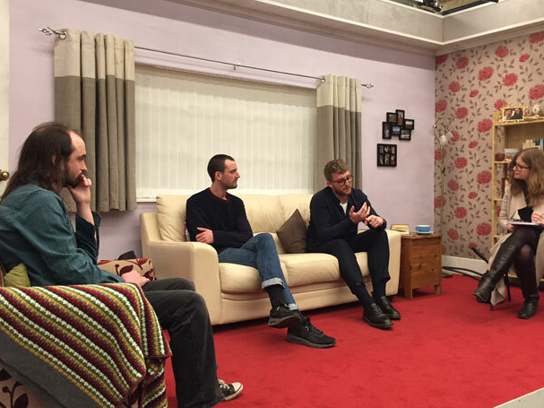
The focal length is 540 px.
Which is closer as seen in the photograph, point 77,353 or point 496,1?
point 77,353

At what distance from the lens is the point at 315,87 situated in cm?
507

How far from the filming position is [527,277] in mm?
3802

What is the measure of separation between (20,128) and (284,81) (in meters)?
2.29

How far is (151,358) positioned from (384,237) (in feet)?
8.10

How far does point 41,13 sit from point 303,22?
230 cm

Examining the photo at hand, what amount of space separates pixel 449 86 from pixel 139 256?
387cm

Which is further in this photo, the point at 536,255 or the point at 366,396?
the point at 536,255

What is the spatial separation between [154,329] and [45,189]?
577 millimetres

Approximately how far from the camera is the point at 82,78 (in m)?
3.70

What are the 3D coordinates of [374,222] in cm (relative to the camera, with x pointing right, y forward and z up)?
(69, 367, -13)

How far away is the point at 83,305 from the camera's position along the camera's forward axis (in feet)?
4.90

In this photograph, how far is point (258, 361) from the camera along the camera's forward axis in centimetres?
274

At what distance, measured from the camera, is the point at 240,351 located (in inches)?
115

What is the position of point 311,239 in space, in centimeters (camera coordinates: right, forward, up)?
(29, 397, -26)

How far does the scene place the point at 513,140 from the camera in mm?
5327

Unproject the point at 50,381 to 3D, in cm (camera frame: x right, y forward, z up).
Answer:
(-61, 148, -49)

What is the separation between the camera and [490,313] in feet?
12.5

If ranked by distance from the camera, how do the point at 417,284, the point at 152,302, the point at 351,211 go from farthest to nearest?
1. the point at 417,284
2. the point at 351,211
3. the point at 152,302

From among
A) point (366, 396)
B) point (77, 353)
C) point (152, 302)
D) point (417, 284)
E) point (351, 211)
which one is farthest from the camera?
point (417, 284)

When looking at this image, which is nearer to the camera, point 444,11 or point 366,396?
point 366,396

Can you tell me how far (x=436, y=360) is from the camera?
9.11 feet

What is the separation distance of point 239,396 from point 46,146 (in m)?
1.26
